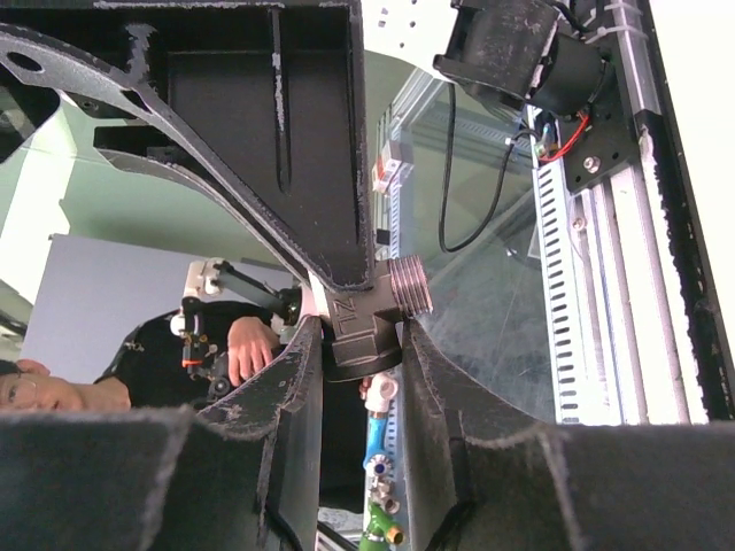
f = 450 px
(1) distance from camera to the ribbed knob in inches? Round it. Digits only.
Solution: 5
